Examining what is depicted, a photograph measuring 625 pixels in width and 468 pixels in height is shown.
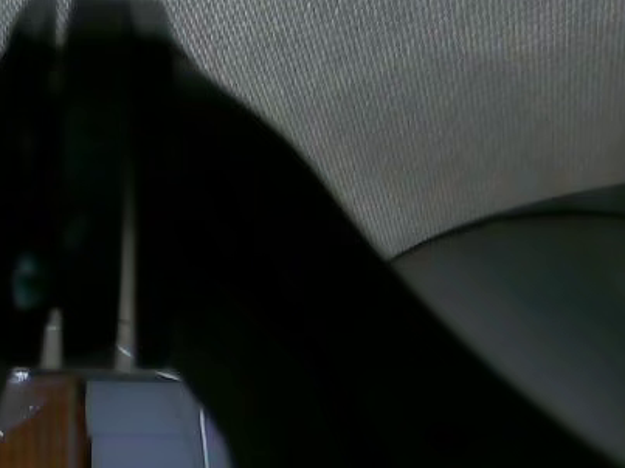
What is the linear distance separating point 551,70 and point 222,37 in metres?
0.385

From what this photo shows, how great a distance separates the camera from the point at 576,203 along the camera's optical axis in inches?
50.16

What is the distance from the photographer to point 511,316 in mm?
1245

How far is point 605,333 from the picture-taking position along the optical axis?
4.079 ft

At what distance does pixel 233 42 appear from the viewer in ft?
2.992

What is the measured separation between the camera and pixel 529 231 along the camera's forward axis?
132.2 cm

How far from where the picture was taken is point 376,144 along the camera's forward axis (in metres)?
1.094

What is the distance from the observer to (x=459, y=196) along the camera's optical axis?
1217 millimetres

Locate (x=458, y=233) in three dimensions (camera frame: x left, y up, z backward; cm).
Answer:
(-19.6, 0.6, -130.7)

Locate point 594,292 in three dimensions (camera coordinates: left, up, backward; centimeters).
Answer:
(-36.2, -7.1, -128.1)

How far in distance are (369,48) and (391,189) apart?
10.40 inches

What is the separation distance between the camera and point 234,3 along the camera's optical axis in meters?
0.868

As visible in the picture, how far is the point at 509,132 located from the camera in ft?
3.679

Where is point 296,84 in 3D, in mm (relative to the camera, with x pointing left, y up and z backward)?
(20, 172, -984)

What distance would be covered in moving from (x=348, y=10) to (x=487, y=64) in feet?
0.631
